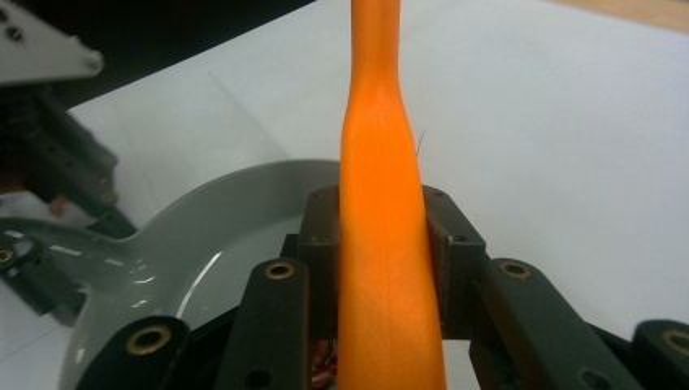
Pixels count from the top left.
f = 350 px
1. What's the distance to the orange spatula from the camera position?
83 millimetres
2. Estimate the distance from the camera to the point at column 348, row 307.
77 millimetres
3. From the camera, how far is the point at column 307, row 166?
195 millimetres
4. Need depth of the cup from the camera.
Not in view
